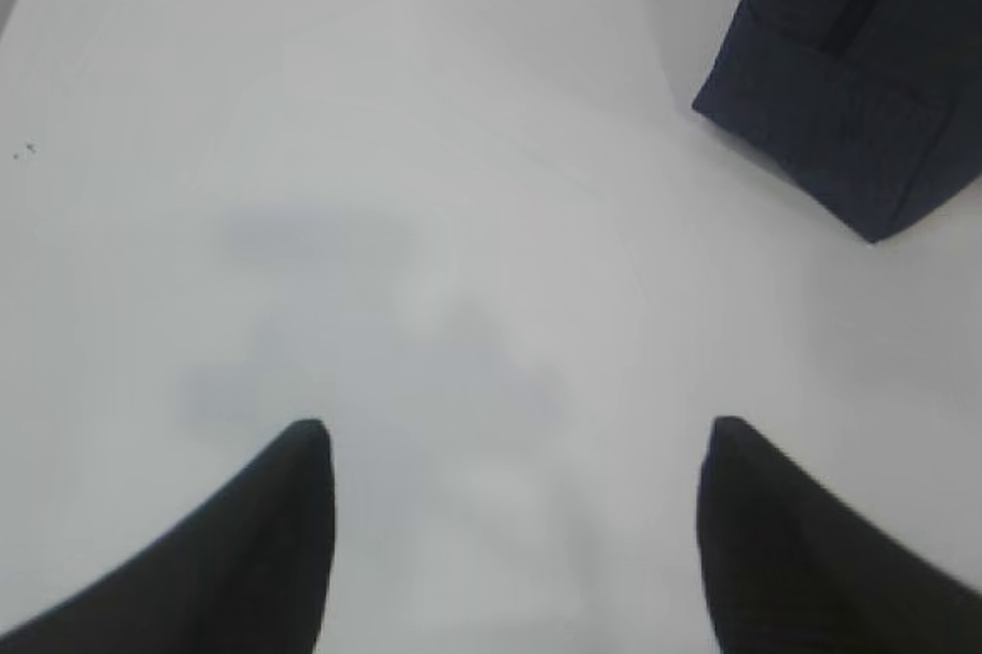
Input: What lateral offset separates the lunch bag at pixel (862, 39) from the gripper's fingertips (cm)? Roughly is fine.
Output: Right: 15 cm.
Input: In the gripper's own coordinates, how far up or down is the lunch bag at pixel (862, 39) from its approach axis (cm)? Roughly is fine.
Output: Up: 3 cm.
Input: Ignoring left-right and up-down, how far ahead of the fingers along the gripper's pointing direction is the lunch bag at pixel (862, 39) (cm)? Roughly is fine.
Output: Approx. 26 cm.
